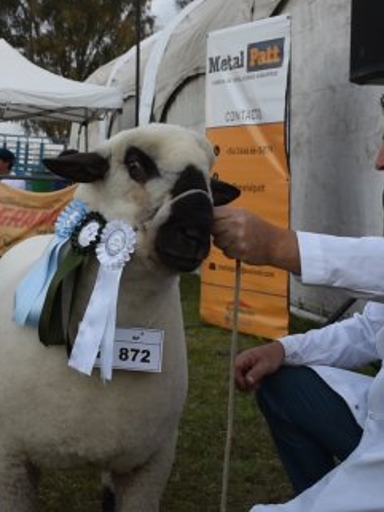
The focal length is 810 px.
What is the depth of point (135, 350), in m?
2.26
